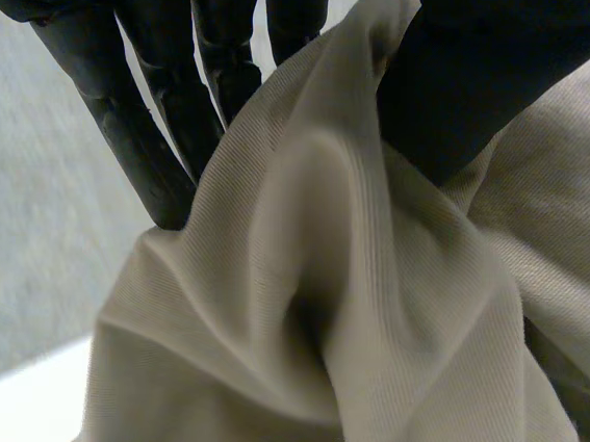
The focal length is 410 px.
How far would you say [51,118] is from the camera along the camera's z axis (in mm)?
538

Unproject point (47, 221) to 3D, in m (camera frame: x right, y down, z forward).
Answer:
(-0.339, 0.000, 0.546)

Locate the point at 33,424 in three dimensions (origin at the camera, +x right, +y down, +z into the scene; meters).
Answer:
(-0.261, 0.204, 0.397)

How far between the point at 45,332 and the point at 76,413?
8.32 inches

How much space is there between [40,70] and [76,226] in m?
0.213

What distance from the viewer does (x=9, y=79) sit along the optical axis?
1.683 feet

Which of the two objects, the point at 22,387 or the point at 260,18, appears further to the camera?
the point at 260,18

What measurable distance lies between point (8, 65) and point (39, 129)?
86 millimetres

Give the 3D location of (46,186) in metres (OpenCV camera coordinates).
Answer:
(-0.338, -0.047, 0.542)

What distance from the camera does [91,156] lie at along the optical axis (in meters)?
0.564

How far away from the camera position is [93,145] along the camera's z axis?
0.564m

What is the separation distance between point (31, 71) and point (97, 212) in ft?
0.664

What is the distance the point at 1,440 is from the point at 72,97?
1.369 ft

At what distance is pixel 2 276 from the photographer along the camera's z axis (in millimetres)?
527

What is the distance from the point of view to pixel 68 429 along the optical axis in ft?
1.220

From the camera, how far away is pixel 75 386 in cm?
44.9

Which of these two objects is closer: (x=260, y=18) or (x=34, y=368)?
(x=34, y=368)

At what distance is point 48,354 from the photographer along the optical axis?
0.557 metres

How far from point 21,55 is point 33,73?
0.081 ft

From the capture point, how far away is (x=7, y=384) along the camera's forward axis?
50.7 cm
